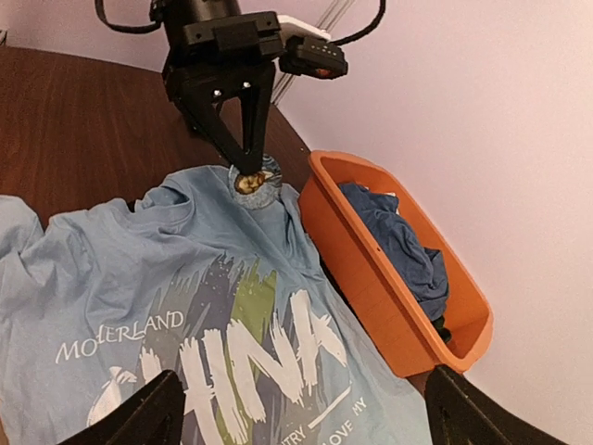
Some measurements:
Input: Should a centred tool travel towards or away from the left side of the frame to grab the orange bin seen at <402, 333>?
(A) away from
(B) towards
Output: (A)
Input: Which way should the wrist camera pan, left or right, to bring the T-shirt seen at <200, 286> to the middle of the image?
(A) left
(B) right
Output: (A)
